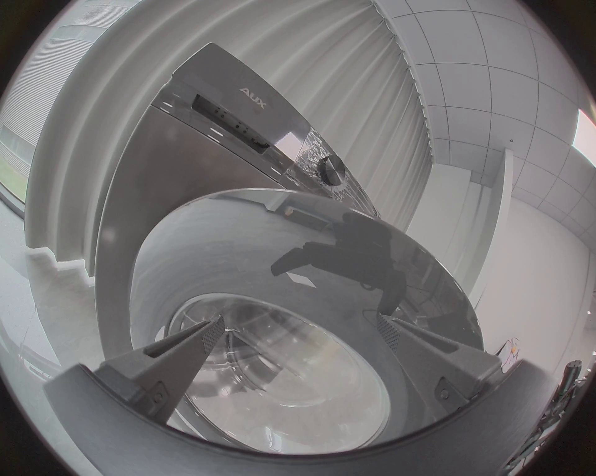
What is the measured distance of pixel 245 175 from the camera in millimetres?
218

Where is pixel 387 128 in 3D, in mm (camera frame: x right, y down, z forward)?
(785, -949, 1118)

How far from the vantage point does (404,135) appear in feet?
4.330

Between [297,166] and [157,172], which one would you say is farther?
[297,166]

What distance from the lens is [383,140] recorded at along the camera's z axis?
3.740 ft

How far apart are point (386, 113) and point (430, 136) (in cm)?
152.4

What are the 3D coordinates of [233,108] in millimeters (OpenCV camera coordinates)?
(-81, -164, 163)

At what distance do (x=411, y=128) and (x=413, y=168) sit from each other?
509 mm

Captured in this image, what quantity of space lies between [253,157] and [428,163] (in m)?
3.082

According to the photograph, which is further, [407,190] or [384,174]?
[407,190]

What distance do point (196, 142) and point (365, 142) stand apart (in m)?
1.216

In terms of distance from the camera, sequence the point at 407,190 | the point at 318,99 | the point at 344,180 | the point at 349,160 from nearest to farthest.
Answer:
1. the point at 344,180
2. the point at 318,99
3. the point at 349,160
4. the point at 407,190

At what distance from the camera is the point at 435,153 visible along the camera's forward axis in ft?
6.430

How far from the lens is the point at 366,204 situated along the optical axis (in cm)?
40.5

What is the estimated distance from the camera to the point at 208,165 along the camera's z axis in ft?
0.610

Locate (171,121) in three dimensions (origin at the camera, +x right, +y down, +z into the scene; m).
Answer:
(-0.153, -0.141, 0.137)

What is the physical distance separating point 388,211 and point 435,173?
1.666 metres

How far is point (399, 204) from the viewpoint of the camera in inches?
67.91

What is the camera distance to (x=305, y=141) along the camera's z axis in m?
0.243

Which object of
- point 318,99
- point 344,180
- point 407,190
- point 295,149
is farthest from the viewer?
point 407,190

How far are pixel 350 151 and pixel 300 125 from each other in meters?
0.920

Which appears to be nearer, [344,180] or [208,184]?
[208,184]

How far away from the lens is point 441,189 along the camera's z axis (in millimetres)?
2013
